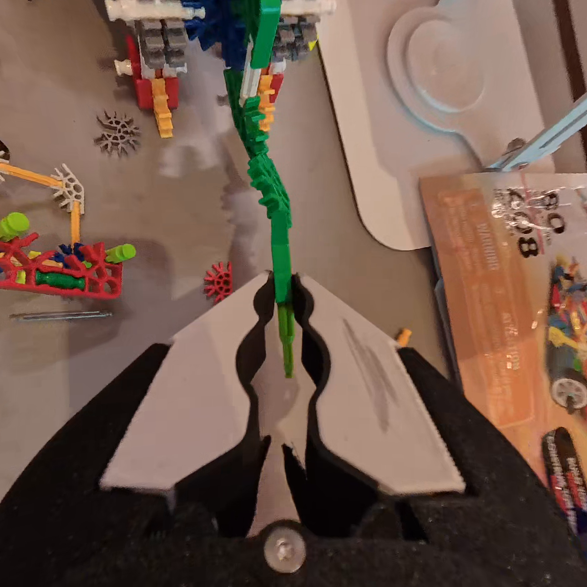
<question>From the camera, how far is the spot at x=570, y=207?</question>
<answer>0.276 metres from the camera.</answer>
<question>Of the spot at x=245, y=298 and the spot at x=585, y=188, which has the smaller depth?</question>
<answer>The nearer one is the spot at x=245, y=298.</answer>
<question>From the camera's point of view, how much farther is the spot at x=531, y=107 than the spot at x=317, y=469?</question>
<answer>My estimate is 0.210 metres.</answer>
<question>Can you tell how much farther the camera is from the spot at x=542, y=46 than from the spot at x=492, y=492?</question>
<answer>Around 0.240 metres deeper.</answer>
<question>Quick check: how far is the spot at x=570, y=207 from the spot at x=245, y=298?</question>
<answer>roughly 0.278 metres</answer>
<question>How far off is the spot at x=492, y=492 from the spot at x=531, y=107?</question>
<answer>They're about 0.311 metres apart.</answer>
<question>How far does the spot at x=542, y=46 sit from the spot at x=585, y=188?</question>
<answer>It comes to 0.116 metres.</answer>
